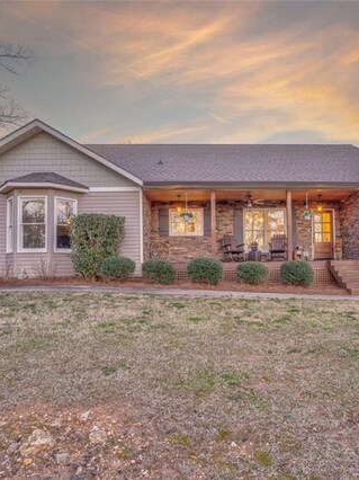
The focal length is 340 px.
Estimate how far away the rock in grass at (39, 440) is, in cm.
239.6
